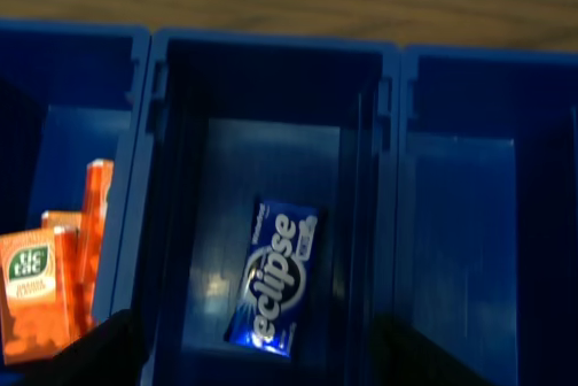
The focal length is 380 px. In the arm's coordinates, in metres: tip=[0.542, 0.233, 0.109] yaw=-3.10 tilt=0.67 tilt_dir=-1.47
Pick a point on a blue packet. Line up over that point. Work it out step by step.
Blue packet: pixel (262, 327)
Going straight down, the gripper lands at: (270, 290)
Offset right in the image ≈ -0.004 m
Offset up in the image ≈ -0.018 m
Image right, in the arm's axes = (cos(yaw), sin(yaw)) = (cos(-3.10), sin(-3.10)) = (-0.999, -0.042)
Image up, in the arm's axes = (-sin(yaw), cos(yaw)) = (0.042, -0.999)
Move = offset right · image right + offset up · image up = -0.004 · (-0.999, -0.042) + (-0.018) · (0.042, -0.999) = (0.003, 0.018) m
New position = tip + move = (0.542, 0.233) + (0.003, 0.018) = (0.545, 0.251) m
Distance to move = √(0.003² + 0.018²) = 0.018 m
Lined up before moving (within 0.02 m)? 0.018 < 0.02, so yes
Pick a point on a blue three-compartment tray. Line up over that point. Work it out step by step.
Blue three-compartment tray: pixel (453, 147)
Going straight down, the gripper lands at: (270, 290)
Offset right in the image ≈ 0.104 m
Offset up in the image ≈ 0.083 m
Image right, in the arm's axes = (cos(yaw), sin(yaw)) = (cos(-3.10), sin(-3.10)) = (-0.999, -0.042)
Image up, in the arm's axes = (-sin(yaw), cos(yaw)) = (0.042, -0.999)
Move = offset right · image right + offset up · image up = 0.104 · (-0.999, -0.042) + 0.083 · (0.042, -0.999) = (-0.100, -0.087) m
New position = tip + move = (0.542, 0.233) + (-0.100, -0.087) = (0.442, 0.146) m
Distance to move = √((-0.100)² + (-0.087)²) = 0.133 m
Lined up before moving (within 0.02 m)? 0.133 ≥ 0.02, so no
